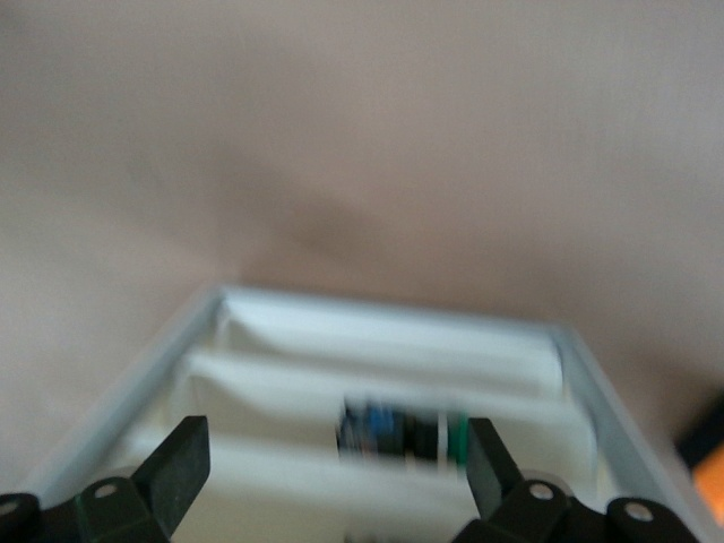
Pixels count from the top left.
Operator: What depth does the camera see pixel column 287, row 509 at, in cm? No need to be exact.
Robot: Estimated at 22 centimeters.
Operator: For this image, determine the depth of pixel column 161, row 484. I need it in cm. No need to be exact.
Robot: Pixel column 161, row 484 sits about 12 centimeters away.
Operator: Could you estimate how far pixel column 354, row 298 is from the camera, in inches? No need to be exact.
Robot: Approximately 14 inches.
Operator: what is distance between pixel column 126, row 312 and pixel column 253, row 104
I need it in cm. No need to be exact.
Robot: Straight line: 22 centimeters.
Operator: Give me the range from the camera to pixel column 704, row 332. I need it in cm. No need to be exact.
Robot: Its depth is about 32 centimeters.
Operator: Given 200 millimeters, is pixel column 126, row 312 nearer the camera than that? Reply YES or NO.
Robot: NO.
